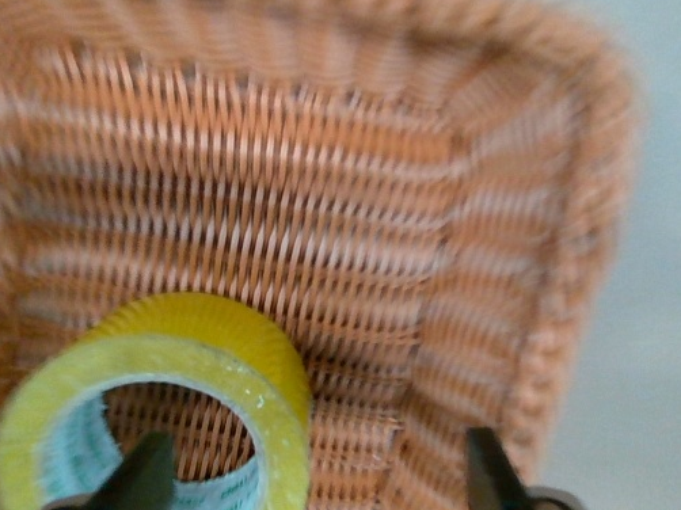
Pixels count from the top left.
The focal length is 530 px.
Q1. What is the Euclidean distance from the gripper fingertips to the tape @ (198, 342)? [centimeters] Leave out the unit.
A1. 5.2

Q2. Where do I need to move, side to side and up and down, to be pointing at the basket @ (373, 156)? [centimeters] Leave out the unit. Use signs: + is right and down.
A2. 1.9, -9.1

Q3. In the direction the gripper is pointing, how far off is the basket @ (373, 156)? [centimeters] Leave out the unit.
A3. 5.4

